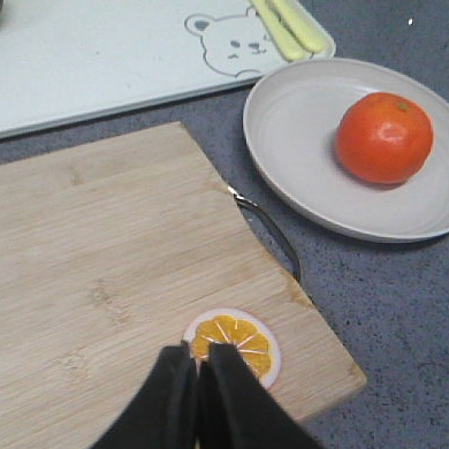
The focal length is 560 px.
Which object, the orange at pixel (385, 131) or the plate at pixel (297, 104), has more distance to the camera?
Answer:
The more distant is the plate.
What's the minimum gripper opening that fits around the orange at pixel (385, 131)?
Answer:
Around 3 inches, I'd say.
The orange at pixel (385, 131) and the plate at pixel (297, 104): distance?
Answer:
Somewhere around 4 inches.
